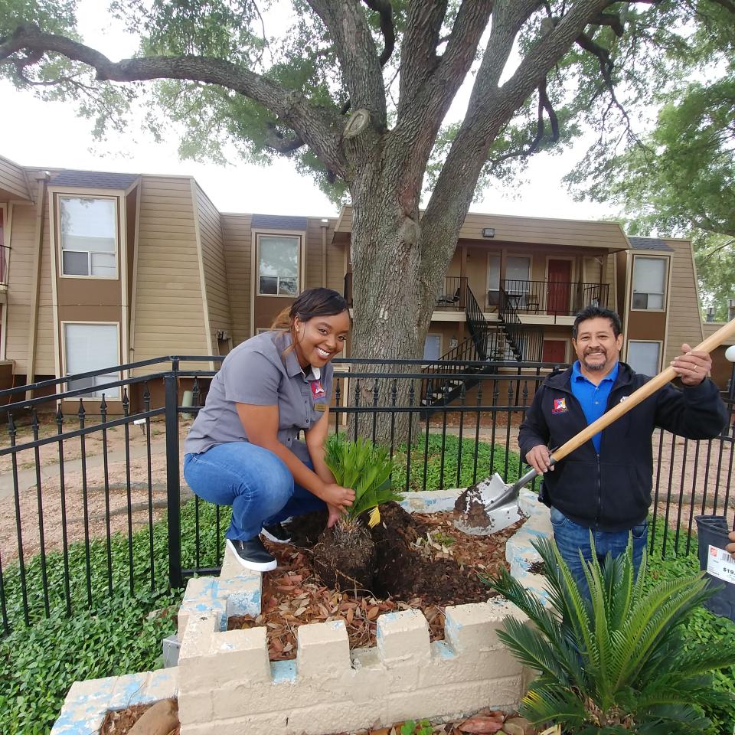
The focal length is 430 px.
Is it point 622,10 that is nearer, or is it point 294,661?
point 294,661

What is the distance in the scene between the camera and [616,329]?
89.0 inches

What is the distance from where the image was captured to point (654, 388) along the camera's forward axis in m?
1.94

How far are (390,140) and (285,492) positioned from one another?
207 inches

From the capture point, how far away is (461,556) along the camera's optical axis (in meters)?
2.34

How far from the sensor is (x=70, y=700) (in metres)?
1.60

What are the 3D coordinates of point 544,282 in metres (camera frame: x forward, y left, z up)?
(14.66, -6.10, 2.91)

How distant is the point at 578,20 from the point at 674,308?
12.9 metres

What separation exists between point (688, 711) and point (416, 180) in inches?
230

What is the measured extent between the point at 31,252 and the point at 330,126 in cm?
992

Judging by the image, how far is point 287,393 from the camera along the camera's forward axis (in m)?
2.19

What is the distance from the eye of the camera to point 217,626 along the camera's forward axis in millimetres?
1671

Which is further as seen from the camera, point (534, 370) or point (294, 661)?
point (534, 370)

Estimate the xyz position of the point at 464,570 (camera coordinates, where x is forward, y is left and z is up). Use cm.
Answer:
(221, -50, -105)

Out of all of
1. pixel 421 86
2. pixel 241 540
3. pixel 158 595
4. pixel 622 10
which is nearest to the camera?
pixel 241 540

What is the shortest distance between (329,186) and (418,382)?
7756mm

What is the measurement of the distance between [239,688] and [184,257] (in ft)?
39.4

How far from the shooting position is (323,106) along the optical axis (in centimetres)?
988

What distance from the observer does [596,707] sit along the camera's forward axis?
1454 mm

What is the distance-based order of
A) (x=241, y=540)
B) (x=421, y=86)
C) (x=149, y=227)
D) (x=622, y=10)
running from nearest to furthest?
1. (x=241, y=540)
2. (x=421, y=86)
3. (x=622, y=10)
4. (x=149, y=227)

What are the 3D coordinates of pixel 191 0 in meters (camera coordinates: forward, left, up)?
(7.94, 3.29, 6.84)

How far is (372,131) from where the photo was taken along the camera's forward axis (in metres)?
5.90

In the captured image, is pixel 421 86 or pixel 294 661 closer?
pixel 294 661
